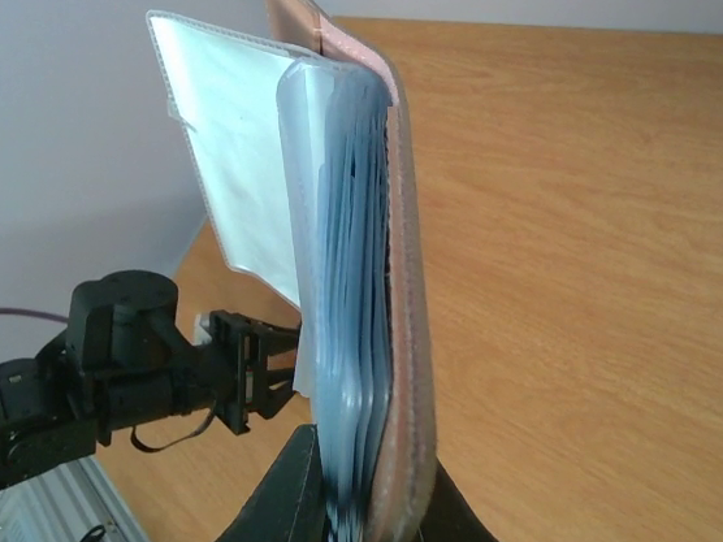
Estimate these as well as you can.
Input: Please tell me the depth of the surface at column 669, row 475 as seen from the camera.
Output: Roughly 34.8 centimetres from the viewpoint.
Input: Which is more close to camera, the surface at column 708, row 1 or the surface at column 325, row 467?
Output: Looks like the surface at column 325, row 467.
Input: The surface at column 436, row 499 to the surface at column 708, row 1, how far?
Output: Close to 52.4 centimetres.
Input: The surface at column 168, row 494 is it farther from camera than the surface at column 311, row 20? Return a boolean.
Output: true
